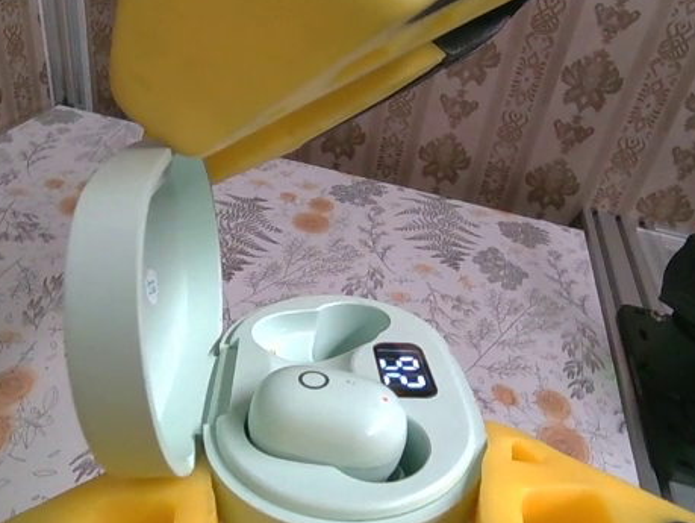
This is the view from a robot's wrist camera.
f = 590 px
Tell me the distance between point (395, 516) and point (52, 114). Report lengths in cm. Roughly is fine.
A straight line from point (395, 516) to point (52, 114) would be 82cm long.
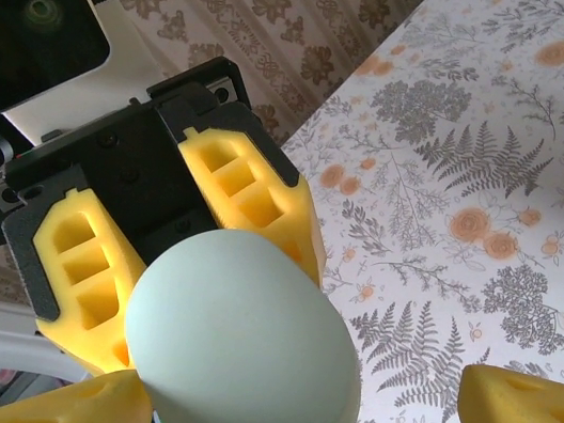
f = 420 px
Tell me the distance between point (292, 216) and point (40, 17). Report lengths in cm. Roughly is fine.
A straight line from point (292, 216) to point (40, 17) would be 8cm long.
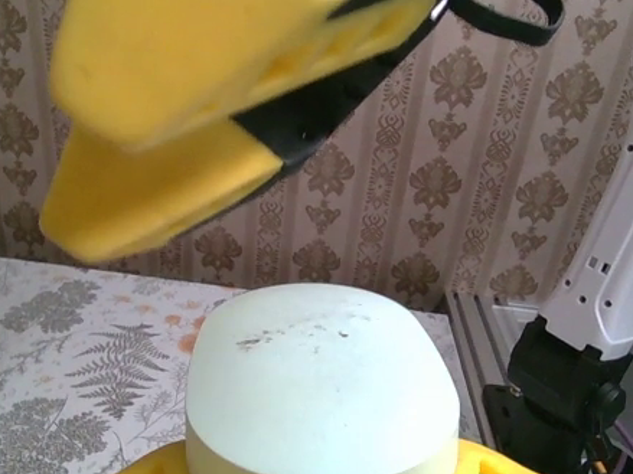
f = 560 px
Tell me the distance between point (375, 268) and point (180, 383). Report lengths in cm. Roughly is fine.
A straight line from point (375, 268) to point (180, 383) would be 34cm long.
